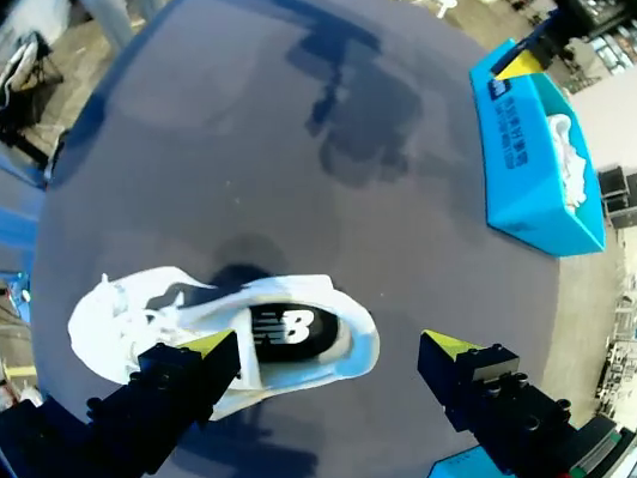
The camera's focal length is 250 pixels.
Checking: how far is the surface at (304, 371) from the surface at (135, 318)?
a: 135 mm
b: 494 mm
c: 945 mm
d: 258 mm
a
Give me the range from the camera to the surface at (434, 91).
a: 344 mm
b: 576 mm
a
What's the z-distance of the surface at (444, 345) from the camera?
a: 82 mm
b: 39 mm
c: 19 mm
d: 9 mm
a
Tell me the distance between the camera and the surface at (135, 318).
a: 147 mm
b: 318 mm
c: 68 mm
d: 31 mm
a
